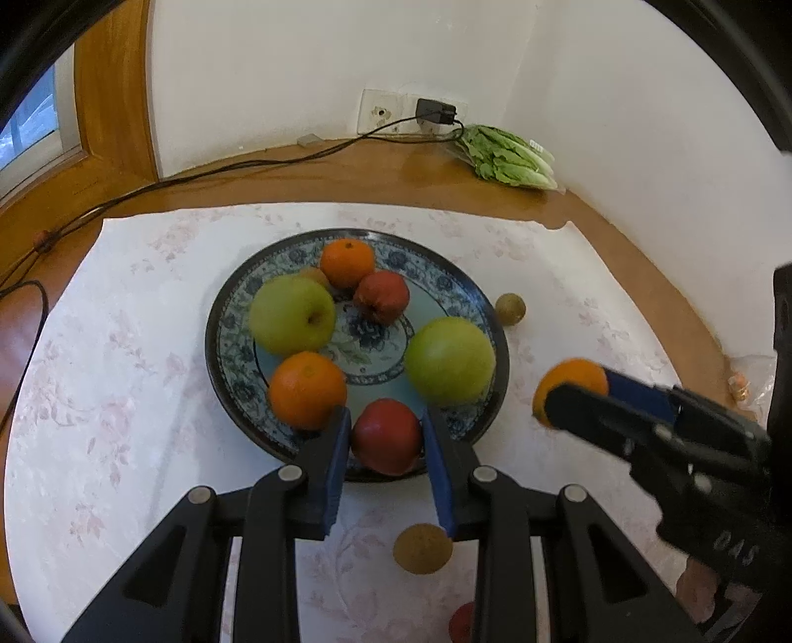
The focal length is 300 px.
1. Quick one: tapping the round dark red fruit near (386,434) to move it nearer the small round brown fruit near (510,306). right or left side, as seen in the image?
Left
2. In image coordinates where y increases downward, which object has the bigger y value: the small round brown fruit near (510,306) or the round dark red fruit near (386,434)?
The round dark red fruit
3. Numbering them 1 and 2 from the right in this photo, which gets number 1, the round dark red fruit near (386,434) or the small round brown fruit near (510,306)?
The small round brown fruit
